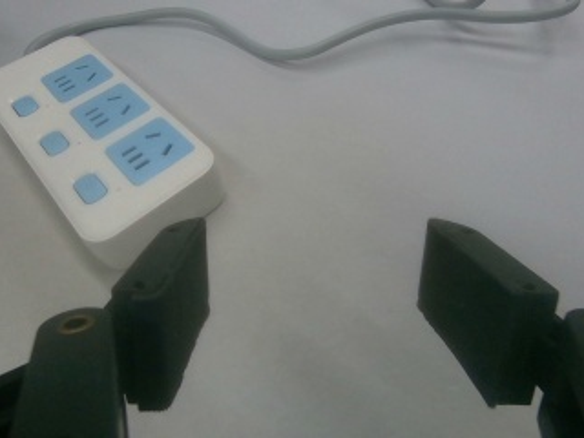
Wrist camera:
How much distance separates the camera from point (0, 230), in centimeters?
Roughly 20.6 centimeters.

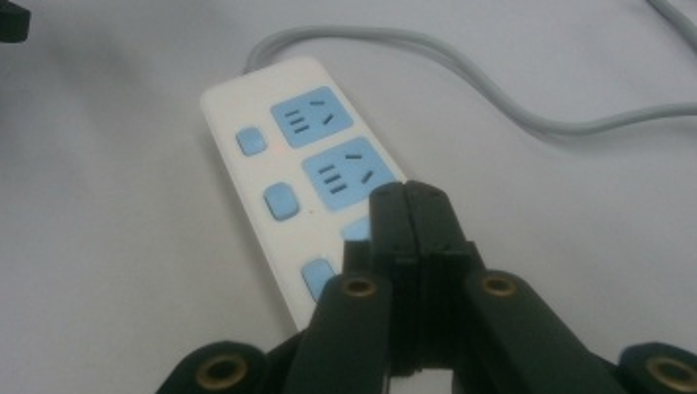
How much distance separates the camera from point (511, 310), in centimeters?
Roughly 6.4 centimeters.

